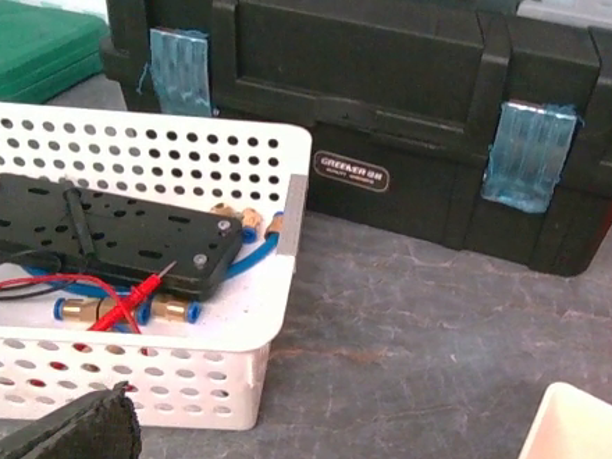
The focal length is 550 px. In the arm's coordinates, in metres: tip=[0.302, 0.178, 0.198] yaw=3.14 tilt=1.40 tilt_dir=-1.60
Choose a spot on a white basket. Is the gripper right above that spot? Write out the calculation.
White basket: pixel (20, 366)
Spot straight below the gripper: below the picture
Gap right in the picture ≈ -0.152 m
Gap up in the picture ≈ 0.110 m
Picture right, in the arm's axes = (cos(yaw), sin(yaw)) = (cos(3.14), sin(3.14)) = (-1.000, 0.002)
Picture up, in the arm's axes = (-sin(yaw), cos(yaw)) = (-0.002, -1.000)
Move = gap right × picture right + gap up × picture up = -0.152 × (-1.000, 0.002) + 0.110 × (-0.002, -1.000) = (0.152, -0.110) m
Target = tip + move = (0.302, 0.178) + (0.152, -0.110) = (0.454, 0.068) m
Length of the move = √(0.152² + (-0.110)²) = 0.188 m
Lined up (within 0.02 m)? 0.188 ≥ 0.02, so no
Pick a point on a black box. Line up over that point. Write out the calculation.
Black box: pixel (394, 50)
Spot straight below the gripper: below the picture
Gap right in the picture ≈ 0.018 m
Gap up in the picture ≈ 0.293 m
Picture right, in the arm's axes = (cos(yaw), sin(yaw)) = (cos(3.14), sin(3.14)) = (-1.000, 0.002)
Picture up, in the arm's axes = (-sin(yaw), cos(yaw)) = (-0.002, -1.000)
Move = gap right × picture right + gap up × picture up = 0.018 × (-1.000, 0.002) + 0.293 × (-0.002, -1.000) = (-0.019, -0.293) m
Target = tip + move = (0.302, 0.178) + (-0.019, -0.293) = (0.283, -0.115) m
Length of the move = √((-0.019)² + (-0.293)²) = 0.294 m
Lined up already (within 0.02 m)? 0.294 ≥ 0.02, so no
